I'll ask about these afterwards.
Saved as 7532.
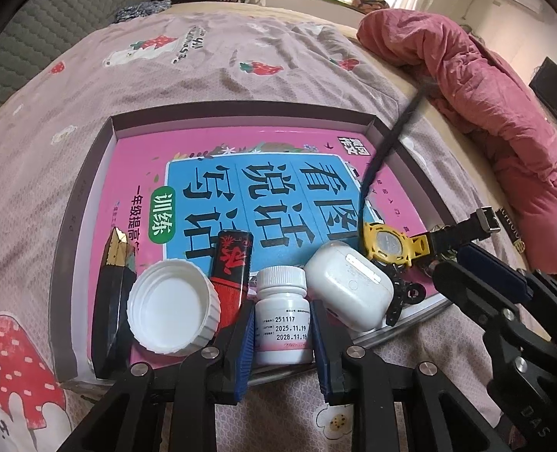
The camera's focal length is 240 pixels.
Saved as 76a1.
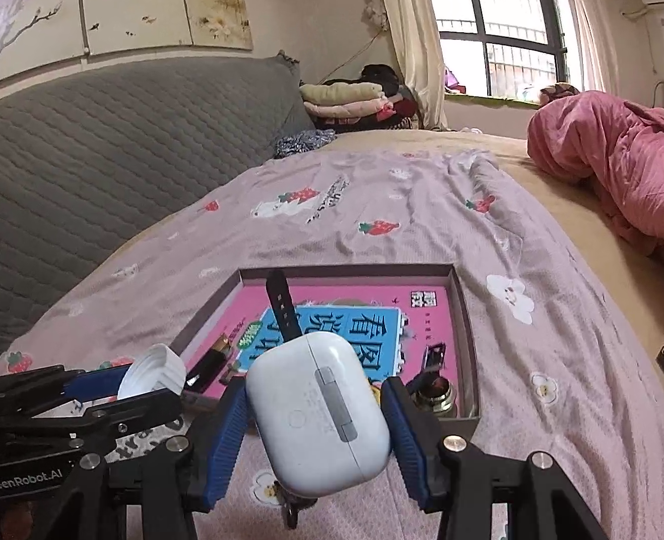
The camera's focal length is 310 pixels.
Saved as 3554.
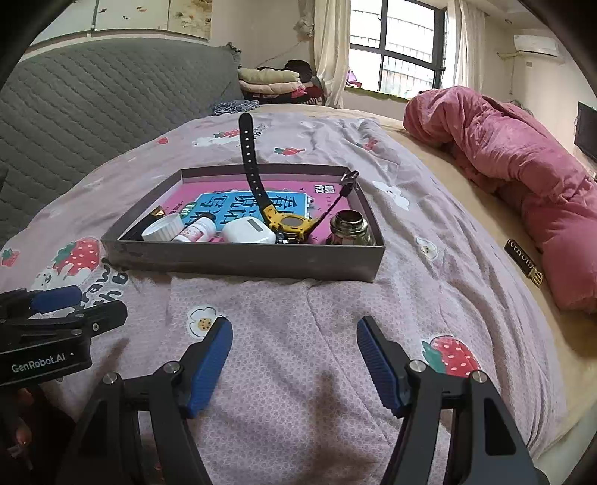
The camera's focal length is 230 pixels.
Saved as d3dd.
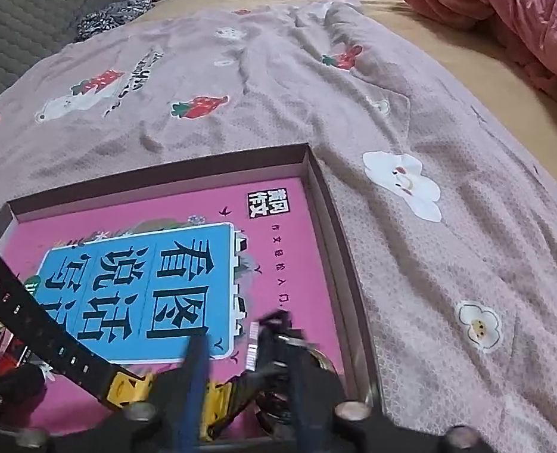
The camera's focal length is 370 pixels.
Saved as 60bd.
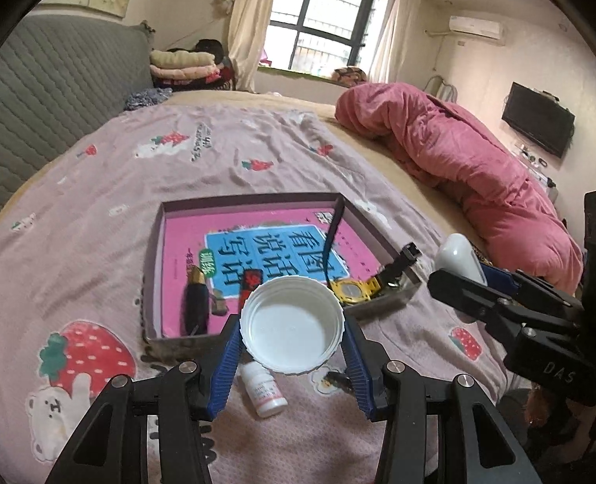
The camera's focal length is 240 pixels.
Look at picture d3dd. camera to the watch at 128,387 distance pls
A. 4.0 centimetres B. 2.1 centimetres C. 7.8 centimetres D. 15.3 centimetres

D

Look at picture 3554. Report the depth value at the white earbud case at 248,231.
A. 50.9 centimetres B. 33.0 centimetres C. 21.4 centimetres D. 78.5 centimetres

C

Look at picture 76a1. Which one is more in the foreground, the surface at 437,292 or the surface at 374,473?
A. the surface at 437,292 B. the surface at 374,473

B

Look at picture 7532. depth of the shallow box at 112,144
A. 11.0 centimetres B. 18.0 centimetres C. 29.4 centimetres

B

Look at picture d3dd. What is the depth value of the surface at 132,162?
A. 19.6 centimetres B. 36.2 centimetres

B

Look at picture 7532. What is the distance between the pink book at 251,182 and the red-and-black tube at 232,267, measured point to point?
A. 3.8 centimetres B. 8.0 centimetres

B

